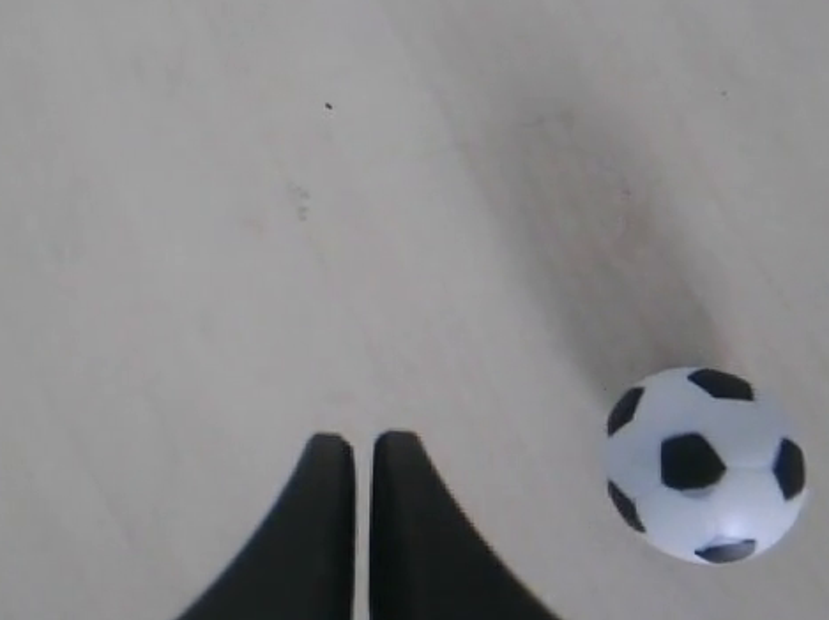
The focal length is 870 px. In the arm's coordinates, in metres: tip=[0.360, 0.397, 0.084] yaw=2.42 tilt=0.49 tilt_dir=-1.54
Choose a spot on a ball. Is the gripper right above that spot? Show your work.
Ball: pixel (706, 463)
Where the gripper would land: (478, 406)
Gap right in the image ~ 0.045 m
Gap up in the image ~ 0.000 m
Image right, in the arm's axes = (cos(yaw), sin(yaw)) = (cos(2.42), sin(2.42)) = (-0.751, 0.661)
Image up, in the arm's axes = (-sin(yaw), cos(yaw)) = (-0.661, -0.751)
Move = gap right * image right + gap up * image up = 0.045 * (-0.751, 0.661) + 0.000 * (-0.661, -0.751) = (-0.034, 0.030) m
Goal = tip + move = (0.360, 0.397) + (-0.034, 0.030) = (0.326, 0.427) m
Distance to move = sqrt((-0.034)**2 + 0.030**2) = 0.045 m
Lined up (within 0.02 m)? 0.045 >= 0.02, so no
